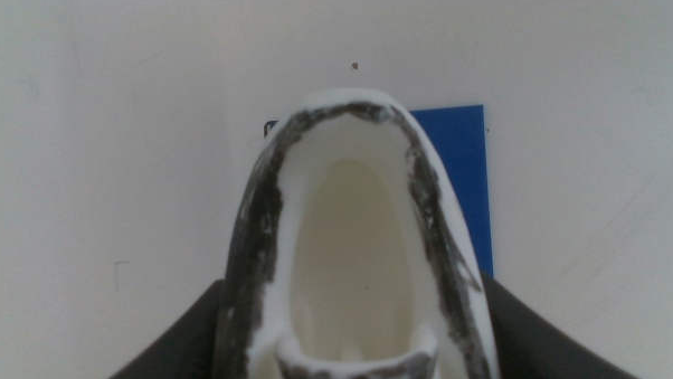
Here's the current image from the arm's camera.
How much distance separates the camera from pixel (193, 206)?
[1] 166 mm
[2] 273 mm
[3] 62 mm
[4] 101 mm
[2] 273 mm
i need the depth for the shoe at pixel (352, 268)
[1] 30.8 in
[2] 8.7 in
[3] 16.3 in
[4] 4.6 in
[4] 4.6 in
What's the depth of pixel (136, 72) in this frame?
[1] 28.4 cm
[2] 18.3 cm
[1] 28.4 cm
